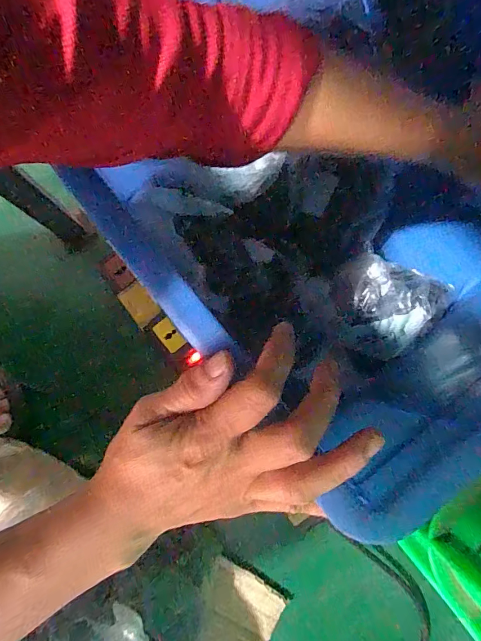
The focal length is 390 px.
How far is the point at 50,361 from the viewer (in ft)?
1.689

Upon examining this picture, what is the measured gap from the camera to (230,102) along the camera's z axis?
0.691 feet

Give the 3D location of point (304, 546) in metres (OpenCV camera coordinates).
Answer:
(0.077, 0.271, 0.466)

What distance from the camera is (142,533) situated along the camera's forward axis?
0.691 feet

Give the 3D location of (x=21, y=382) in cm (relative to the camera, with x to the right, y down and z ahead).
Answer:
(-28.0, 7.9, 49.6)

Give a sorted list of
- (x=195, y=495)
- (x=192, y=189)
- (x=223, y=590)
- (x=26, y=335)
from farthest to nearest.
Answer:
1. (x=26, y=335)
2. (x=223, y=590)
3. (x=192, y=189)
4. (x=195, y=495)

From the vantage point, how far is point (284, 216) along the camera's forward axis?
43.5 cm

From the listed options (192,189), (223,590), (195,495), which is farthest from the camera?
(223,590)

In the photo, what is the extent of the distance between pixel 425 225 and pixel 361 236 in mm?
108

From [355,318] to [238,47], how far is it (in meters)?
0.323

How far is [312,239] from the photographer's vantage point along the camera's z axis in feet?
1.476

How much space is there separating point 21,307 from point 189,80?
440 mm

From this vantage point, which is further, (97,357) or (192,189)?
(97,357)

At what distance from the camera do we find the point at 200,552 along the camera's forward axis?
0.438m

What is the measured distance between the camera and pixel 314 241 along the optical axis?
45.0cm

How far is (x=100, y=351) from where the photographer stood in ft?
1.742

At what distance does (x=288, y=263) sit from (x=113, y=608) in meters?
0.388

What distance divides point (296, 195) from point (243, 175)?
65mm

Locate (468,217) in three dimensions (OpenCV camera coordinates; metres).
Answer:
(0.285, -0.129, 0.486)

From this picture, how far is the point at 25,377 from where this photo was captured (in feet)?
1.636

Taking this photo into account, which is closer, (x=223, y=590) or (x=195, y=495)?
(x=195, y=495)

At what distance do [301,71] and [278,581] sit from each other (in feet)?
1.644
